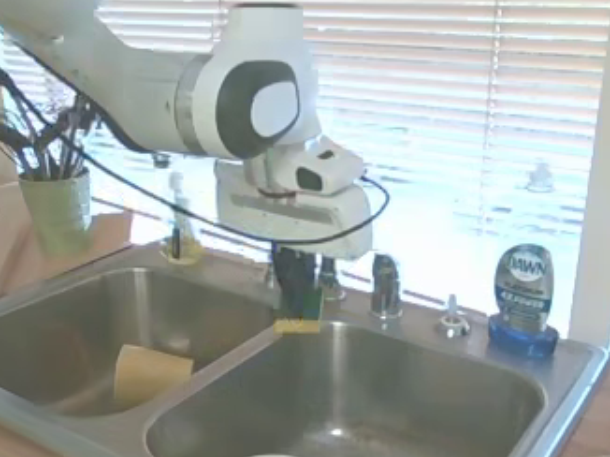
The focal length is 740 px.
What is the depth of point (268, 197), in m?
0.779
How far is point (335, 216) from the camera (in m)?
0.742
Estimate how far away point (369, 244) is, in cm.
77.2
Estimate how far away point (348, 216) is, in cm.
73.9
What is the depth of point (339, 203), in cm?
73.4
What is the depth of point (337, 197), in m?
0.738
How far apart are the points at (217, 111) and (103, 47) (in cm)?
11.8
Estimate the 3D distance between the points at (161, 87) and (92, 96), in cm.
6.3
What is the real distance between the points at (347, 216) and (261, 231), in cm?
13.1
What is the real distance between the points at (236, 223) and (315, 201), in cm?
13.8
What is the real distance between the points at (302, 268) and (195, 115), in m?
0.240
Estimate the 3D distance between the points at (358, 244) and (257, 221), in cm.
13.3
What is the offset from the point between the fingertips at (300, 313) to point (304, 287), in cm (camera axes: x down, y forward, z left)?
-3.0, -3.5, -0.4
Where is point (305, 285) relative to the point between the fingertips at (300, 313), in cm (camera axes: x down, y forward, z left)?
-3.2, -3.3, -0.7
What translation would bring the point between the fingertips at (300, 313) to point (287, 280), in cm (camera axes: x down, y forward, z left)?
-3.9, -2.8, 1.5
